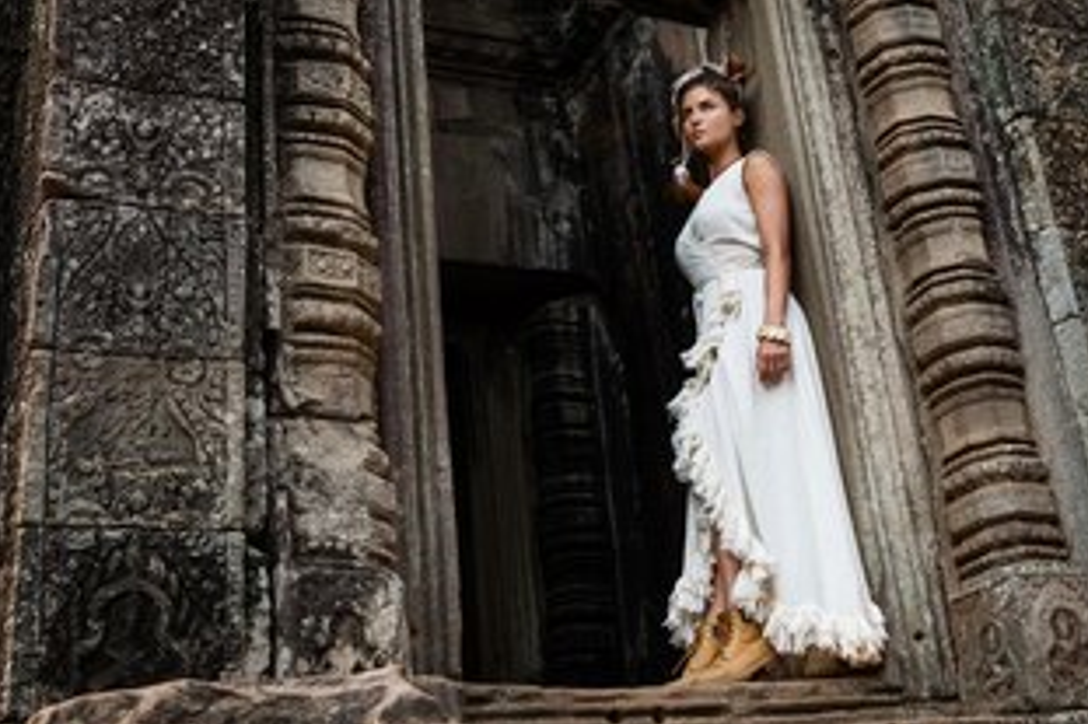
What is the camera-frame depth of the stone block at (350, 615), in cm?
372.3
